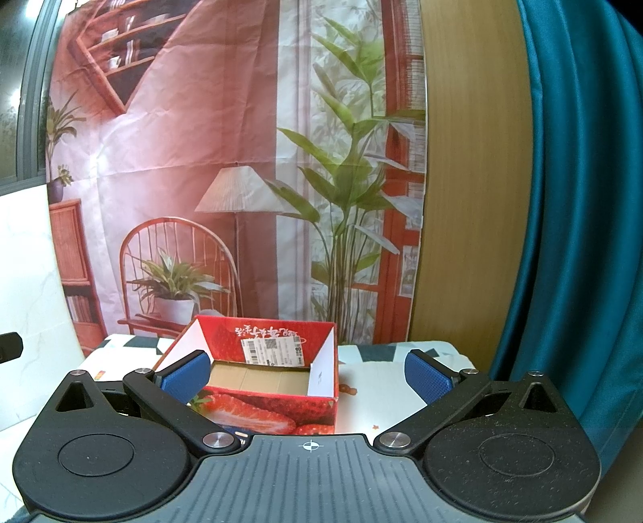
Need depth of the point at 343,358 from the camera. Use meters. 0.729 meters.
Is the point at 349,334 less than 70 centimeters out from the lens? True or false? False.
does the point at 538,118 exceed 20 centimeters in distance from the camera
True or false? True.
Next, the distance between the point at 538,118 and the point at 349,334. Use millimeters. 795 millimeters.
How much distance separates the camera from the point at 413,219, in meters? 0.769 meters.
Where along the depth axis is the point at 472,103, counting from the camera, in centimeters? 61.2 centimeters.
